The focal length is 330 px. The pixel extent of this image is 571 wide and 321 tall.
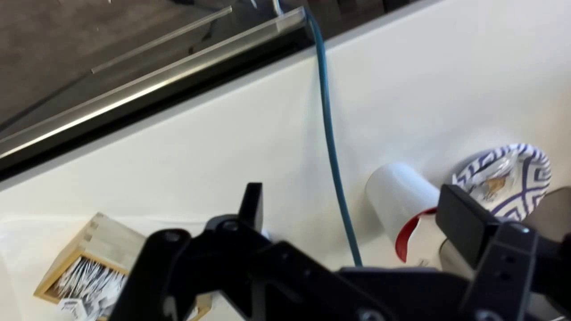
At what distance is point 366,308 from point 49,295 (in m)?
0.425

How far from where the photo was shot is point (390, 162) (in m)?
0.431

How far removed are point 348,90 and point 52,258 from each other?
1.399 feet

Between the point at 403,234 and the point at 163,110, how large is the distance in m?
0.300

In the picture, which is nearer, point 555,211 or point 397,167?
point 397,167

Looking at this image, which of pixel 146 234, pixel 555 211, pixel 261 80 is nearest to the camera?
pixel 261 80

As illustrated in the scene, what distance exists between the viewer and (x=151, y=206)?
40.3cm

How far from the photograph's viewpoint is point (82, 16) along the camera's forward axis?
1.023m

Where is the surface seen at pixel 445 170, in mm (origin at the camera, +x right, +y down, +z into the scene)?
(220, 12, 454)

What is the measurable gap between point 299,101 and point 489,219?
269 millimetres

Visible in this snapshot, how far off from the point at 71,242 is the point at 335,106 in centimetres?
35.9

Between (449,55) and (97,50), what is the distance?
109.4cm

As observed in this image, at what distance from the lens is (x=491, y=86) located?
1.316 feet

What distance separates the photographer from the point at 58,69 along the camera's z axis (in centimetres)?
108.3

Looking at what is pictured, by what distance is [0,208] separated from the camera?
381mm

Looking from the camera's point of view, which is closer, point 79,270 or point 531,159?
point 79,270

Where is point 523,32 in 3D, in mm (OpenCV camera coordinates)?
(269, -147, 373)

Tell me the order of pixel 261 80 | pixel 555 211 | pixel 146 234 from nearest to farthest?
1. pixel 261 80
2. pixel 146 234
3. pixel 555 211

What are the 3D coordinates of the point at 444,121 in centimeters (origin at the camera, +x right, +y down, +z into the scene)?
(20.0, -5.1, 41.5)

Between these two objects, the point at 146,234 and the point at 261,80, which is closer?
the point at 261,80

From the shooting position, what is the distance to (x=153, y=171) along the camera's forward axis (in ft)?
1.259

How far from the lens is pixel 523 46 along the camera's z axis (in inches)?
15.03

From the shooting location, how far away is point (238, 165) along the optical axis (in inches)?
15.59
